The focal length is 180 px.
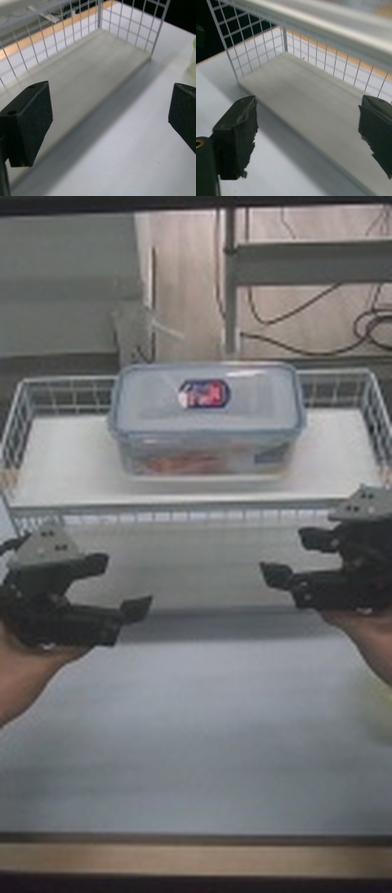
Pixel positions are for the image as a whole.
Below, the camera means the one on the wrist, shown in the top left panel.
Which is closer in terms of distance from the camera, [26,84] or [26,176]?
[26,176]

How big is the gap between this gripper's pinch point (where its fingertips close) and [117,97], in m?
0.214

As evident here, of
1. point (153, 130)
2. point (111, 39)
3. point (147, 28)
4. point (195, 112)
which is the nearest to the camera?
point (195, 112)

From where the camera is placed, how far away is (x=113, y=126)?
0.287 metres

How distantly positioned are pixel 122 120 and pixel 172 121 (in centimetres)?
19.1

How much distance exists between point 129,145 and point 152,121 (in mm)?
61

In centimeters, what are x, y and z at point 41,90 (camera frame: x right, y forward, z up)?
(-3.0, 9.4, 0.4)

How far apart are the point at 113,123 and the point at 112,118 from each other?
11 millimetres

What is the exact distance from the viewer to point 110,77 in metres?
0.339

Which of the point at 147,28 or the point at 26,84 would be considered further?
the point at 147,28

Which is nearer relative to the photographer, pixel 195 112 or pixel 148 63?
pixel 195 112

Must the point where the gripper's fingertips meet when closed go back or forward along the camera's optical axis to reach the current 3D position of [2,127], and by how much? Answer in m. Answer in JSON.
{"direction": "back", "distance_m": 0.039}

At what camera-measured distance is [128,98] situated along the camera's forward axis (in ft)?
1.064

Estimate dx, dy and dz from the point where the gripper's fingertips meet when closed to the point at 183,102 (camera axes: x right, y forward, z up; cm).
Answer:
(3.5, -1.7, 0.0)

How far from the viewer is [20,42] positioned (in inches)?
16.29

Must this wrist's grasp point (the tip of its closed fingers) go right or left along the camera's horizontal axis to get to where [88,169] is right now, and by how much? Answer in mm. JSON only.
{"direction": "left", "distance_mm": 23}

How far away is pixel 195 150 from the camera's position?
0.284ft

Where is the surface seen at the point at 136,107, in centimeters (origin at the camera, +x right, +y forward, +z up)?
(6.8, 31.3, -1.7)

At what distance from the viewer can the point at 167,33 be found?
0.469 metres

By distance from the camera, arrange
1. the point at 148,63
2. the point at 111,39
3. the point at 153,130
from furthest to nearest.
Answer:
the point at 111,39
the point at 148,63
the point at 153,130

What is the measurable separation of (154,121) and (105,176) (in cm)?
12.2

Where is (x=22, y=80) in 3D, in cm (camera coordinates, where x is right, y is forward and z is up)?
(-13.8, 32.5, 3.2)

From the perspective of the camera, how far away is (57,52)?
0.380m

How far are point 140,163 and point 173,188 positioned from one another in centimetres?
5.2

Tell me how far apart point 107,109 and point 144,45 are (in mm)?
212

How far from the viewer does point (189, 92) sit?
0.090m

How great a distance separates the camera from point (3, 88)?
12.23 inches
